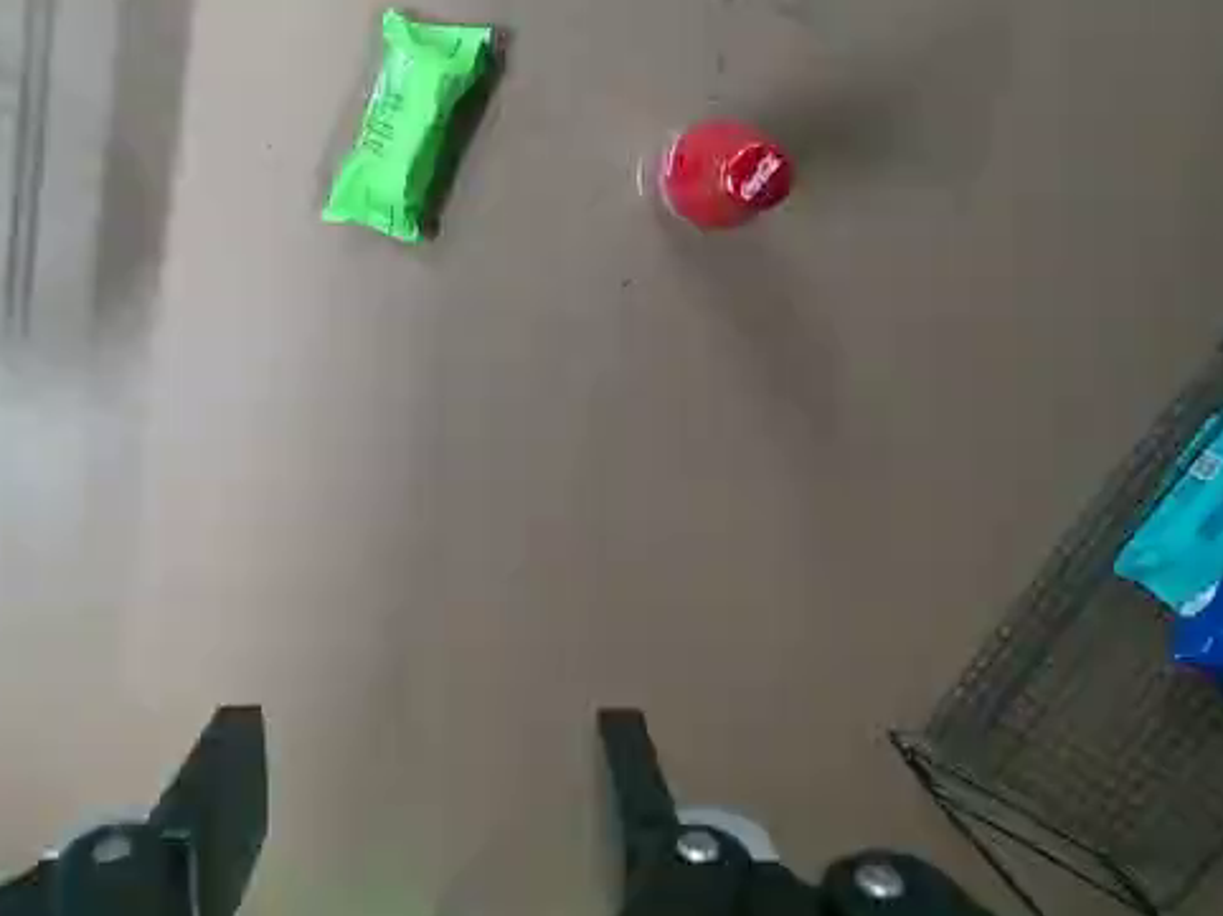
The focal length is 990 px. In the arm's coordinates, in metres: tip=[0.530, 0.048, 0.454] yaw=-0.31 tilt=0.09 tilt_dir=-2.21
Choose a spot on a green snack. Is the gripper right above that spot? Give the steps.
Green snack: pixel (430, 62)
Where the gripper would land: (499, 341)
Gap right in the image ≈ -0.036 m
Gap up in the image ≈ 0.158 m
Image right, in the arm's axes = (cos(yaw), sin(yaw)) = (cos(-0.31), sin(-0.31)) = (0.952, -0.305)
Image up, in the arm's axes = (-sin(yaw), cos(yaw)) = (0.305, 0.952)
Move = gap right × image right + gap up × image up = -0.036 × (0.952, -0.305) + 0.158 × (0.305, 0.952) = (0.014, 0.161) m
New position = tip + move = (0.530, 0.048) + (0.014, 0.161) = (0.544, 0.209) m
Distance to move = √(0.014² + 0.161²) = 0.162 m
Lined up (within 0.02 m)? 0.162 ≥ 0.02, so no
